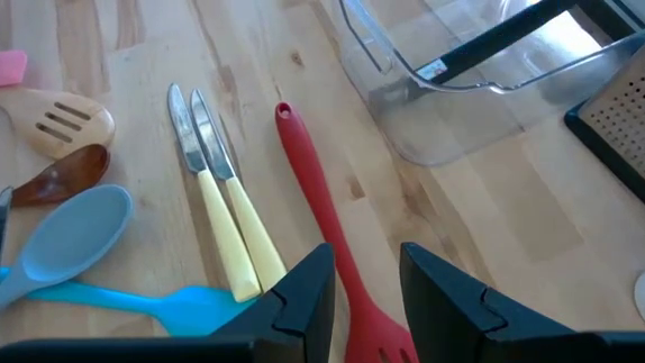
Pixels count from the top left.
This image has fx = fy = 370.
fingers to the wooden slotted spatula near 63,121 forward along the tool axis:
223 mm
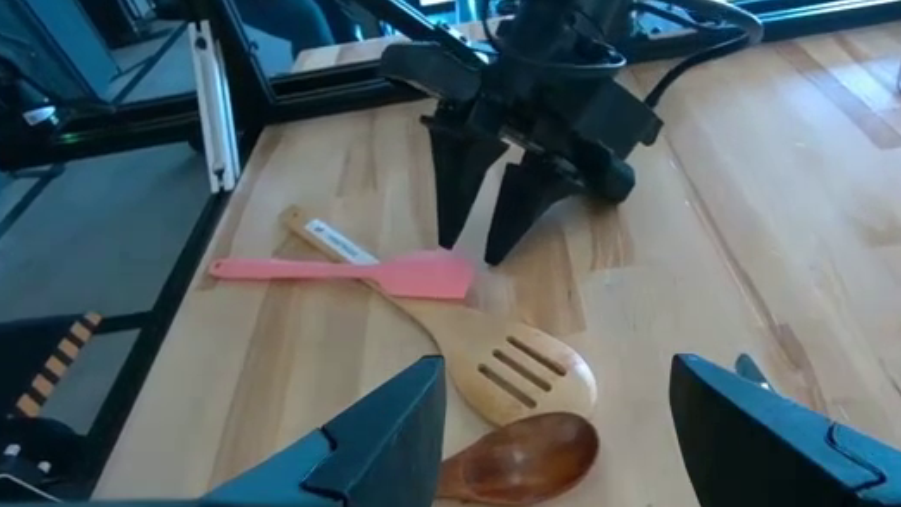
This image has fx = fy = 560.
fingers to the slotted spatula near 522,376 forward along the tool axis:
170 mm
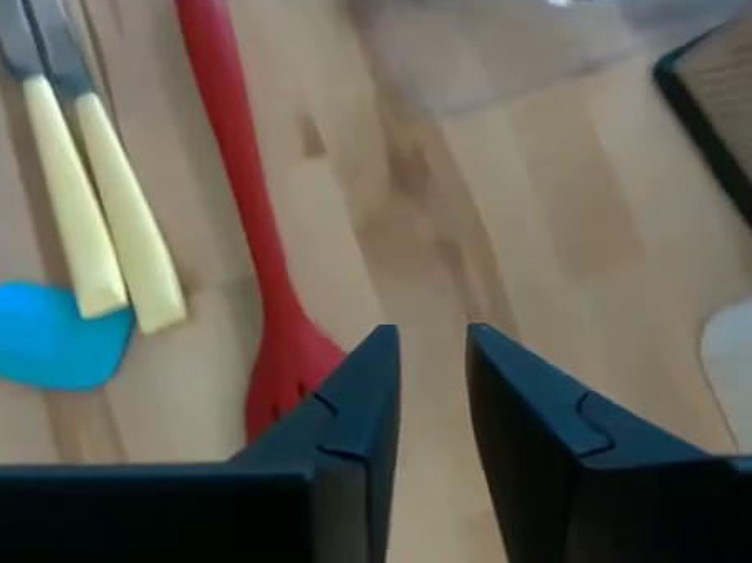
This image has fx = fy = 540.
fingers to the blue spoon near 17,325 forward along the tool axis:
98 mm
